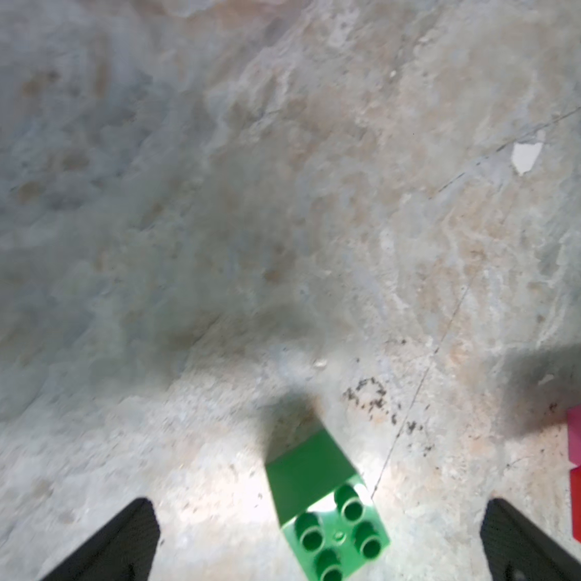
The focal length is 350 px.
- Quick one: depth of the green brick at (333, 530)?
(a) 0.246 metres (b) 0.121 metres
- b
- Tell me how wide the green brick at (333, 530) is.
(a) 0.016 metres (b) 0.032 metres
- b
